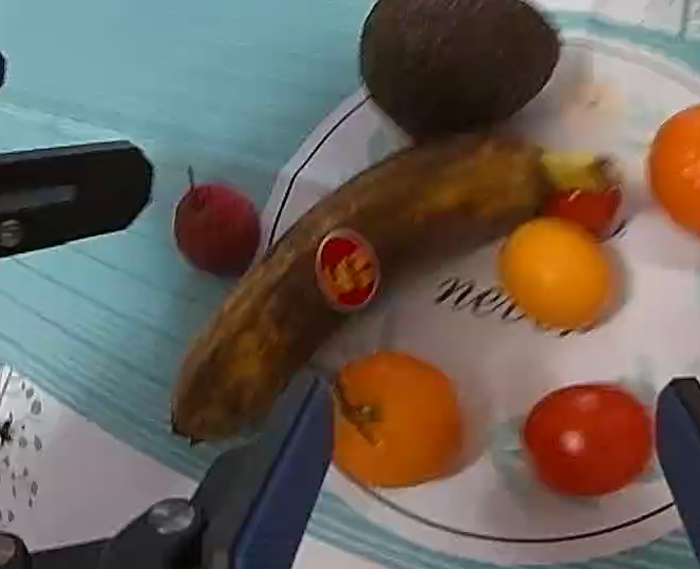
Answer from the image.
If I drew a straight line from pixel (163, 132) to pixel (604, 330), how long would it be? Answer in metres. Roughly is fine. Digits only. 0.21
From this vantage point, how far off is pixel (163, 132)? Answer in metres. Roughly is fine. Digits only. 0.28
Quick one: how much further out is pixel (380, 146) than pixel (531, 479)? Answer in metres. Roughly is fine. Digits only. 0.06
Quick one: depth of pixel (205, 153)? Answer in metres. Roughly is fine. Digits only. 0.27
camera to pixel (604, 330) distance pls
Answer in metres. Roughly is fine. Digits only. 0.19
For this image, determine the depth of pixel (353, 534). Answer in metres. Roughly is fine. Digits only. 0.19
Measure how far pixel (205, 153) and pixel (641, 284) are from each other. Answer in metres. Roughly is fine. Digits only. 0.18
